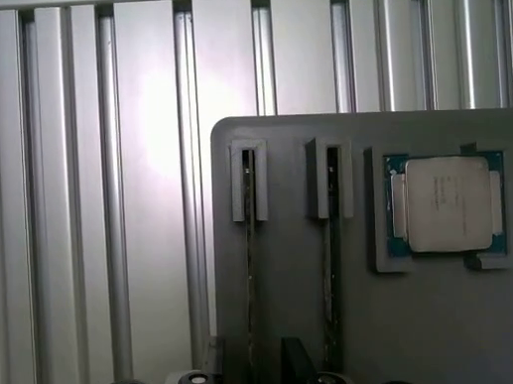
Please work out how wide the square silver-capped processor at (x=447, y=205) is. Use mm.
39 mm
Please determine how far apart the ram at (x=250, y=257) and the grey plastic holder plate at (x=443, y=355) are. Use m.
0.104 m
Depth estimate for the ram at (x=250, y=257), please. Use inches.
7.1 in
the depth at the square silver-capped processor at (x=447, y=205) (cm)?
17.2 cm
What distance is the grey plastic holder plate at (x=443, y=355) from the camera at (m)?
0.185 m
